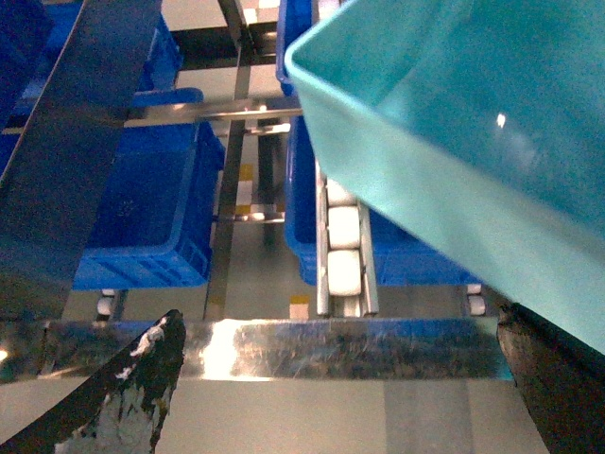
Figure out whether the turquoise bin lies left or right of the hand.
Right

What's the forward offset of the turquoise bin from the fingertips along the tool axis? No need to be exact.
28 cm

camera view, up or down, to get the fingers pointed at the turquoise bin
Up

